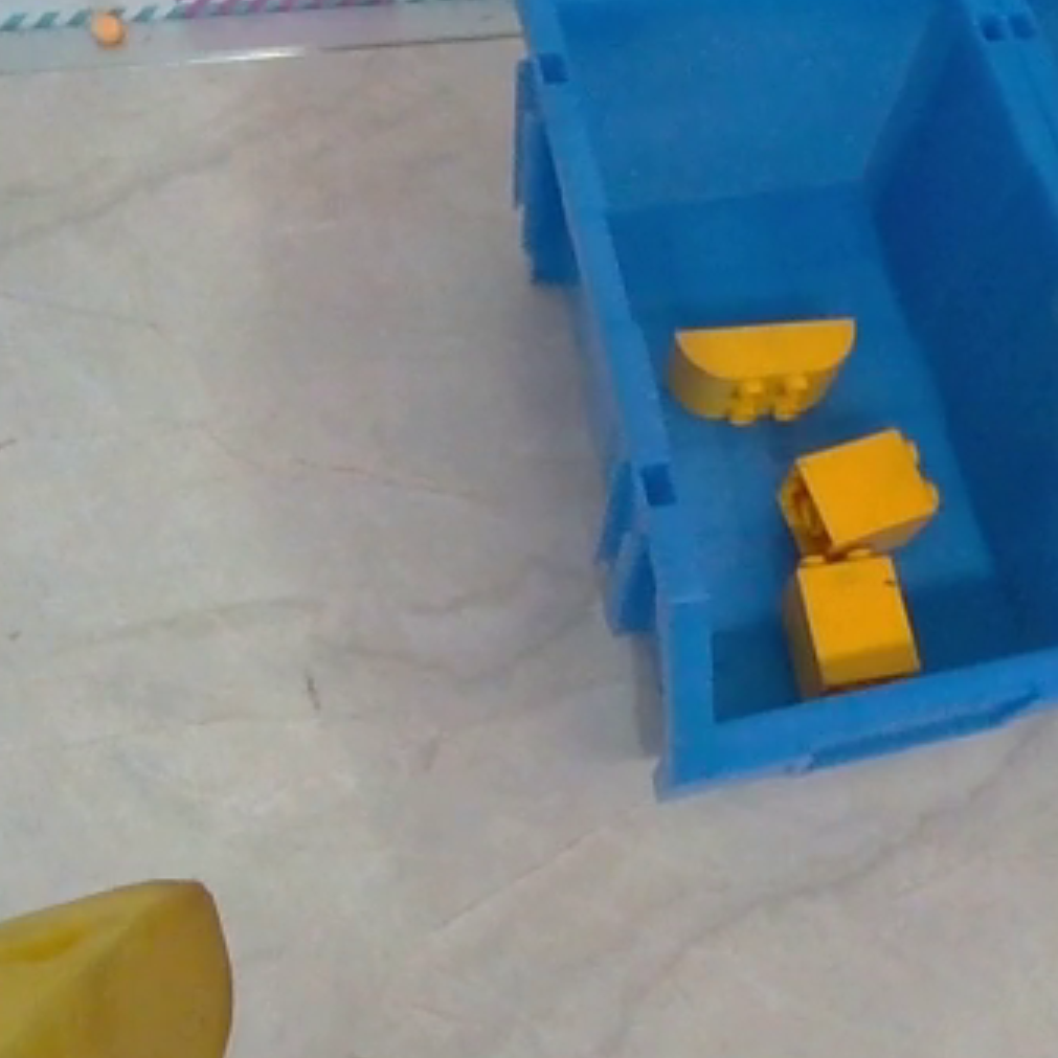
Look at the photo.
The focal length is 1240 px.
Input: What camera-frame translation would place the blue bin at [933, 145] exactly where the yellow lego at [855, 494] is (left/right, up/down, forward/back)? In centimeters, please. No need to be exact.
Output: Left: 3 centimetres, then down: 12 centimetres, then back: 3 centimetres
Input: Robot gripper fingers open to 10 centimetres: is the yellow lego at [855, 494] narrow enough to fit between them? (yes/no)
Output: Yes
